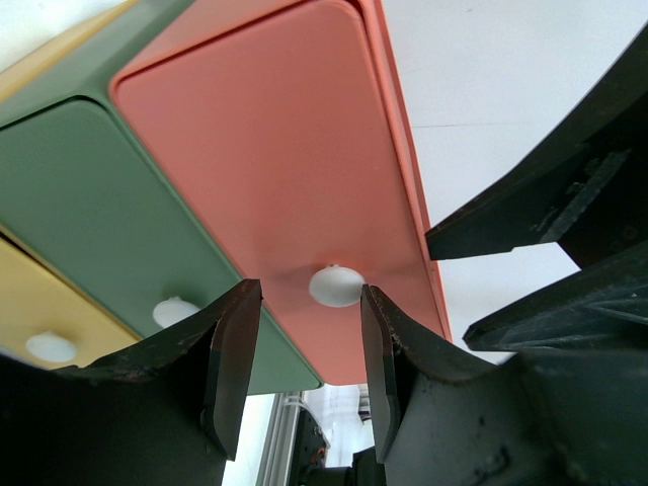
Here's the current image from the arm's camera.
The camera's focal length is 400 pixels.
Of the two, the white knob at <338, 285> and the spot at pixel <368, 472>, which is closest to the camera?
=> The white knob at <338, 285>.
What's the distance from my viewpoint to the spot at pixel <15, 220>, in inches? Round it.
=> 6 inches.
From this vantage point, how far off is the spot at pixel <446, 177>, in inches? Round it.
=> 21 inches.
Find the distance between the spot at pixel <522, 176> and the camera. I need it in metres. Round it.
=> 0.14 metres.
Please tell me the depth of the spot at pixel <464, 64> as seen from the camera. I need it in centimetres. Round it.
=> 45 centimetres.
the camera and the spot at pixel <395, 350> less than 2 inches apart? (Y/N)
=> N.
